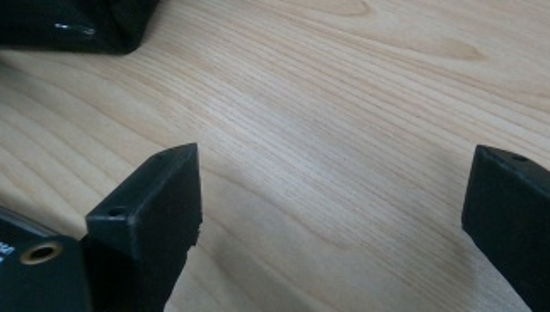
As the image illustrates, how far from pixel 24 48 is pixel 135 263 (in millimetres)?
149

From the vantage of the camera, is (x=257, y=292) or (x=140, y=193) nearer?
(x=140, y=193)

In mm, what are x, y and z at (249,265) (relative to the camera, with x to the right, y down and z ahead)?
(-7, 31, 107)

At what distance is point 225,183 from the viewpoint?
0.400ft

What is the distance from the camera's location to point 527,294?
71 millimetres

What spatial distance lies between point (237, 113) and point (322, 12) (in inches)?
2.48

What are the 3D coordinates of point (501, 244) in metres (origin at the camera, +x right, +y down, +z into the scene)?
(0.049, 0.019, 0.078)

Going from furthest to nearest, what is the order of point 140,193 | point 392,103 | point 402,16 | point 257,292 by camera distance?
1. point 402,16
2. point 392,103
3. point 257,292
4. point 140,193

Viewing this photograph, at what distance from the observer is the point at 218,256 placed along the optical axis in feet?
0.360

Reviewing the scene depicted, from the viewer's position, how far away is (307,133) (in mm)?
129

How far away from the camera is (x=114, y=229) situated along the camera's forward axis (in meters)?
0.063

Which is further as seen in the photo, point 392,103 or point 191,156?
point 392,103

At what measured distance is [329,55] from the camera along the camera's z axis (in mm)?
147

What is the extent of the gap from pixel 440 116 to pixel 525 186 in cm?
6.0

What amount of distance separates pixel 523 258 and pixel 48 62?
0.595 ft

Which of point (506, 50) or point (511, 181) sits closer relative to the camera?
point (511, 181)

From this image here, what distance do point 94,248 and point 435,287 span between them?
84 mm

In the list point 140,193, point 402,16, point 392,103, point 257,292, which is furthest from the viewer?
point 402,16

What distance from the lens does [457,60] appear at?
13.9 centimetres

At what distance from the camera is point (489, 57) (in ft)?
0.454

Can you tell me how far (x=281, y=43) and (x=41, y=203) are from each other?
10.5cm

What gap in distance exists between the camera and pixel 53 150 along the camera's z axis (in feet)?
0.446

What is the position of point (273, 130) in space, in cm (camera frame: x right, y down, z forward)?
(0.0, -0.9, 13.1)
